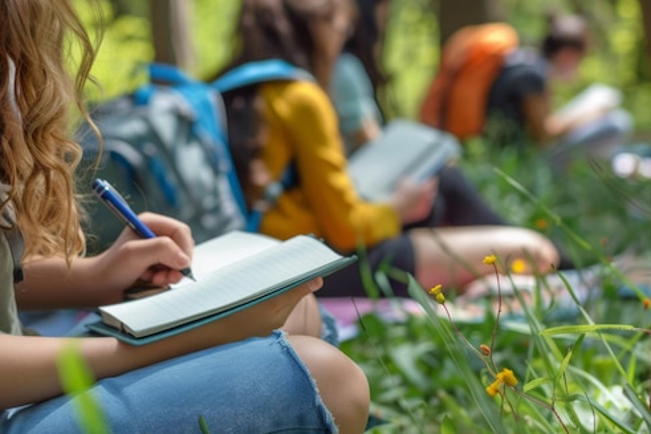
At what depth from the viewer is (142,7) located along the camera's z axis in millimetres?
15661

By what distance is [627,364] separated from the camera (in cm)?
228

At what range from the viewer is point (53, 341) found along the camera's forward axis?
4.43 ft

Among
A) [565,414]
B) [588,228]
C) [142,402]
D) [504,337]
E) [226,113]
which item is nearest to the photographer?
[142,402]

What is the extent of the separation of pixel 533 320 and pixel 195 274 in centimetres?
51

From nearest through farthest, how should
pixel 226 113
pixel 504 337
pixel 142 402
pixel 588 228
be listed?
1. pixel 142 402
2. pixel 504 337
3. pixel 226 113
4. pixel 588 228

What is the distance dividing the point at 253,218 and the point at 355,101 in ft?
4.88

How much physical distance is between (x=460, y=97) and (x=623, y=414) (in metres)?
4.65

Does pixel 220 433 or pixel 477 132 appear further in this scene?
pixel 477 132

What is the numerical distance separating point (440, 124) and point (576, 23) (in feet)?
5.05

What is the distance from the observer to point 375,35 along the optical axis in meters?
5.12

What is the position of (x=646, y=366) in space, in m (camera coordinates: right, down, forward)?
(0.65, 0.30, 2.24)

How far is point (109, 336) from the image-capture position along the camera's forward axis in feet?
4.97

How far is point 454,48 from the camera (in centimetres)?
646

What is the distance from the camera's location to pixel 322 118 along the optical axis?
3318 mm

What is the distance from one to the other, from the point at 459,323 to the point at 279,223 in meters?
0.93

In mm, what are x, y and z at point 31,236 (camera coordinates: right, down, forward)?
(-412, 28, 1528)

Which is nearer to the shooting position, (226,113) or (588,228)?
(226,113)

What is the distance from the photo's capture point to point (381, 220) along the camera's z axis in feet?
11.5

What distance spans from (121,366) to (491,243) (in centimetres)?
233

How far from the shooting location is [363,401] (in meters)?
1.47

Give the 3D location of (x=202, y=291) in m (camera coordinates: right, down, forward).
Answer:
(-0.17, 0.10, 1.52)
